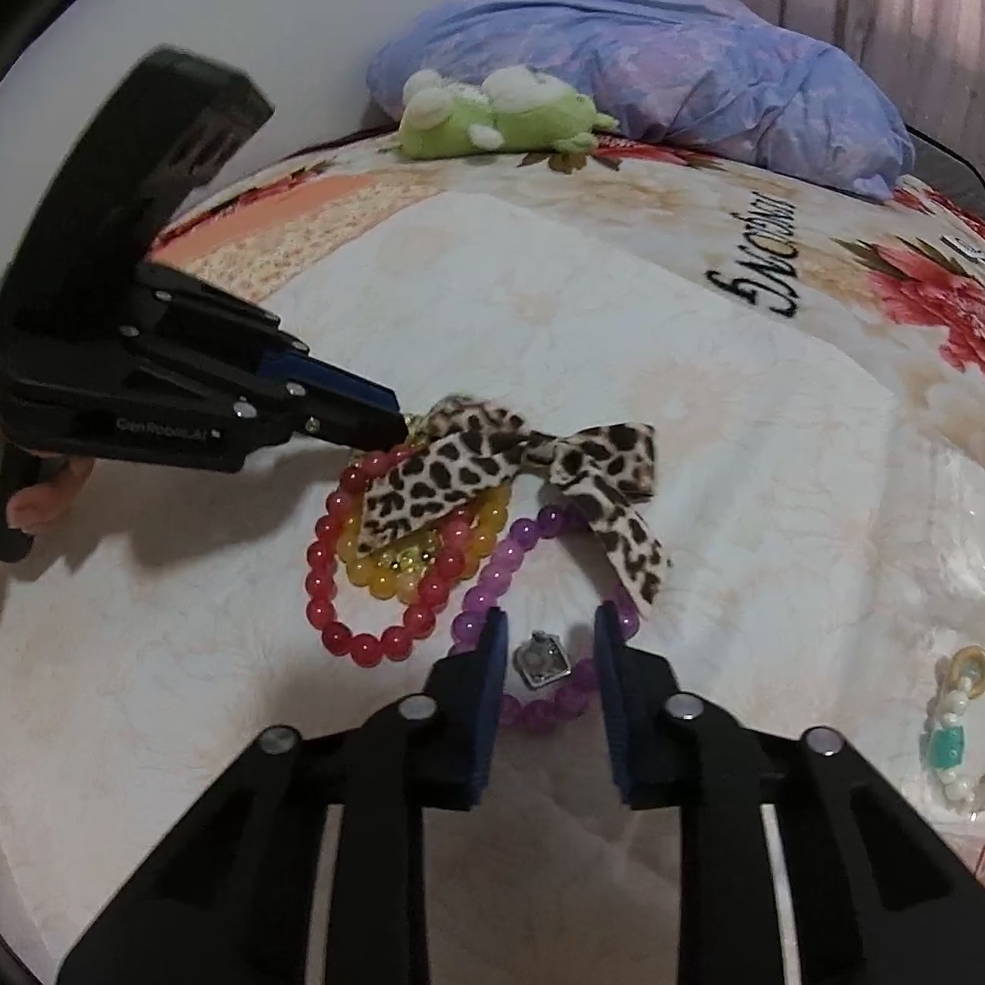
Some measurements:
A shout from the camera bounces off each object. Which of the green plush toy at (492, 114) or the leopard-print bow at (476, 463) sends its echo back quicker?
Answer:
the leopard-print bow
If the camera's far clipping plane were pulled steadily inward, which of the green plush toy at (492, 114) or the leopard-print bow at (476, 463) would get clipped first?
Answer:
the green plush toy
